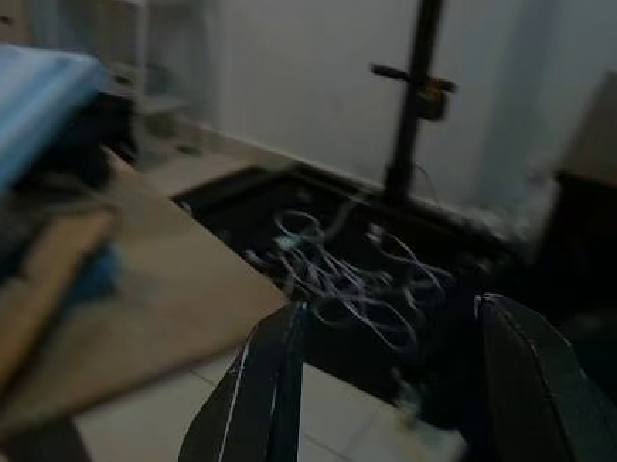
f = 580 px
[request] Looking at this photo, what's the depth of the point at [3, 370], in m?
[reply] Approximately 0.273 meters
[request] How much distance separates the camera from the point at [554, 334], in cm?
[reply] Approximately 8.7 centimeters
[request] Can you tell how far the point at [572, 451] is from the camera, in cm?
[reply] Approximately 6.8 centimeters
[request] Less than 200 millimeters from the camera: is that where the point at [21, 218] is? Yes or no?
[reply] No
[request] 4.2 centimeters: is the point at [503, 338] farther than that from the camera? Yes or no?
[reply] Yes
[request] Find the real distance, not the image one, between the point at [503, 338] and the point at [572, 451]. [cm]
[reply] Approximately 2.7 centimeters
